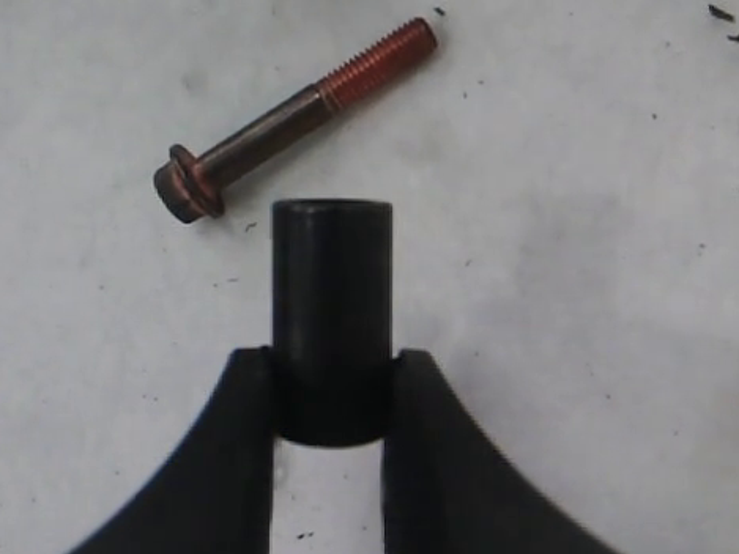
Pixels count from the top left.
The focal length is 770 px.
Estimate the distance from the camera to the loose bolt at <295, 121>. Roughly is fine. The loose bolt at <295, 121> sits about 18 centimeters away.
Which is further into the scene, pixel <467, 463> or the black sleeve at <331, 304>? The black sleeve at <331, 304> is further away.
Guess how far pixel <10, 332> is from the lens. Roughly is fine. Estimated at 20 centimeters.
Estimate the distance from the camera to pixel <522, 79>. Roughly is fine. Approximately 18 centimeters.
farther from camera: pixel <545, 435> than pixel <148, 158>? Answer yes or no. No.
